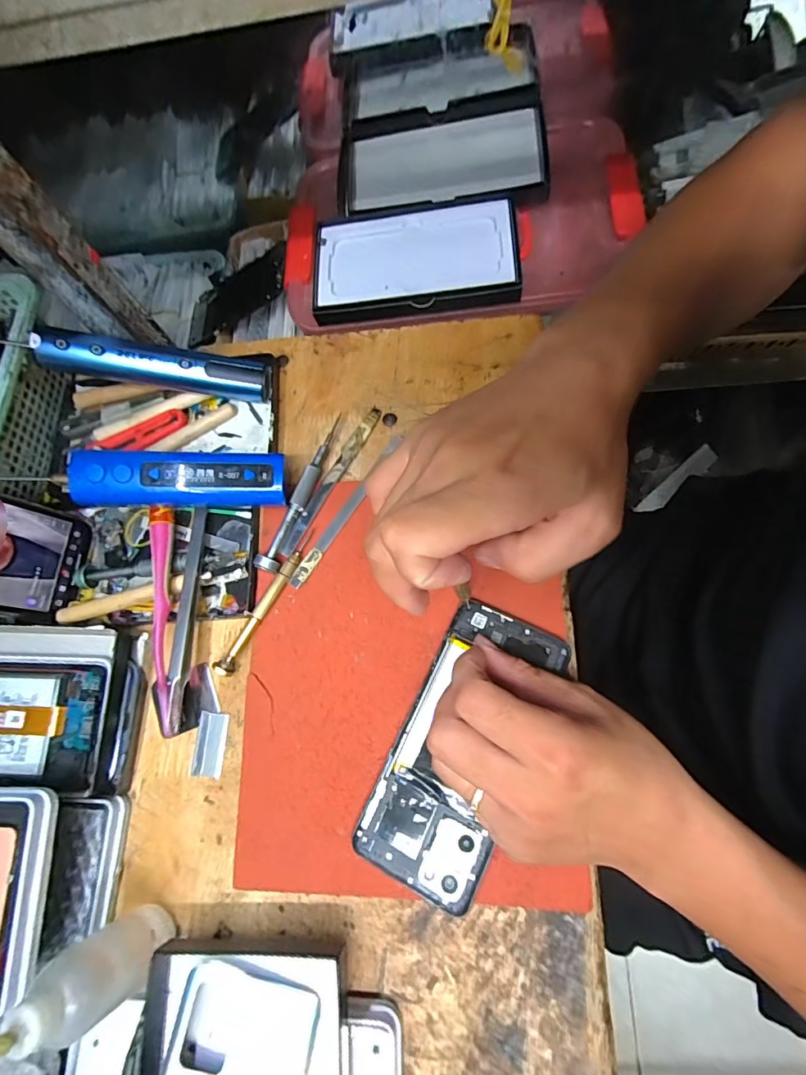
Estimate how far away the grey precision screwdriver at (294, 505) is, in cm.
34.1
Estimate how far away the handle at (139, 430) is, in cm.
37.8
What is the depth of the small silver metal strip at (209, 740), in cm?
30.9
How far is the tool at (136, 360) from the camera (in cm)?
35.5
